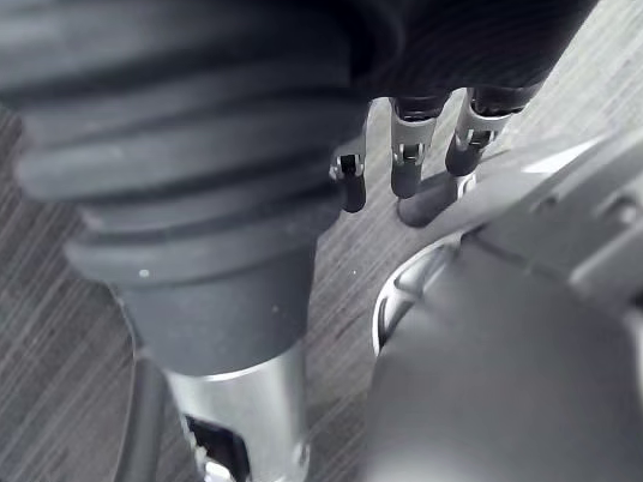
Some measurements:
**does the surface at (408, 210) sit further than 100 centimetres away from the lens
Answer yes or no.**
no

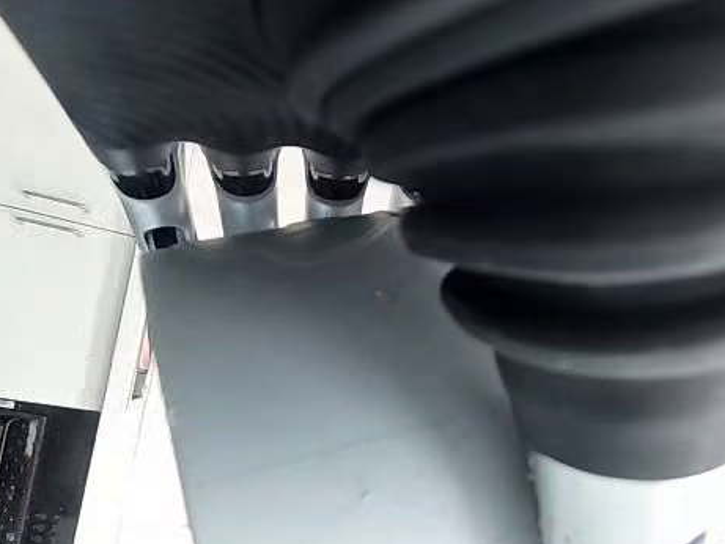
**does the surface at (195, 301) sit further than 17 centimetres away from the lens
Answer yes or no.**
no

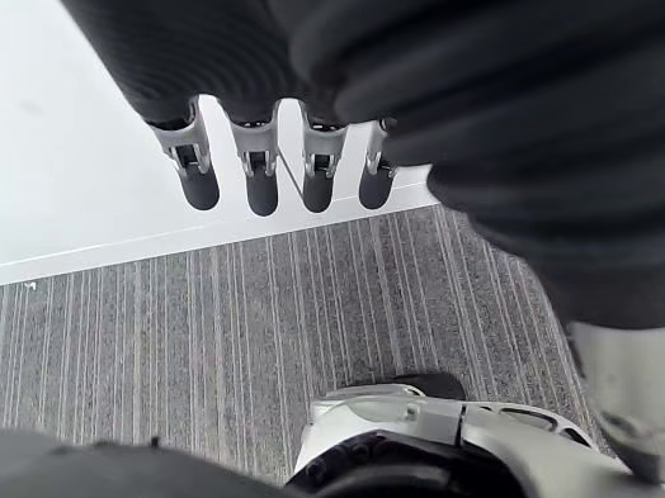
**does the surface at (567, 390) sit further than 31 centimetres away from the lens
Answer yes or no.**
yes

